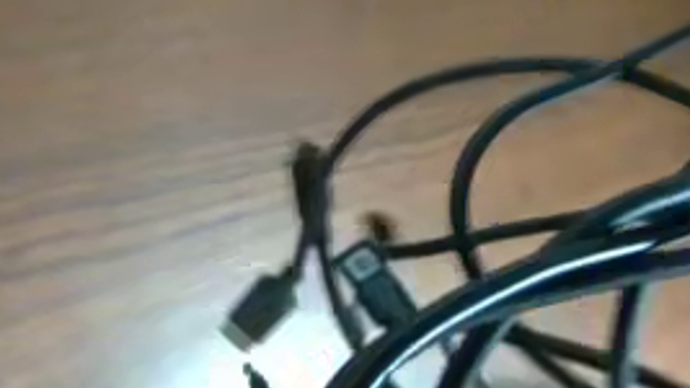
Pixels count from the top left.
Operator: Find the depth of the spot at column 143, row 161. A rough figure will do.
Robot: Roughly 36 cm from the viewpoint.
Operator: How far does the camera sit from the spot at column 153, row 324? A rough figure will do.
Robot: It's about 36 cm away.
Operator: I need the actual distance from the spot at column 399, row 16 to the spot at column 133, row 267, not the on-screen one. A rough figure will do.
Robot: Around 22 cm, point to point.
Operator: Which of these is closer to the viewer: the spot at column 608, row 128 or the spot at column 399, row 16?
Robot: The spot at column 399, row 16.
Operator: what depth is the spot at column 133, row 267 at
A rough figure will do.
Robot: Depth: 35 cm.
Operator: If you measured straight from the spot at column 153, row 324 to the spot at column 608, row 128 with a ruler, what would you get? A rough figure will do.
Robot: About 42 cm, straight-line.
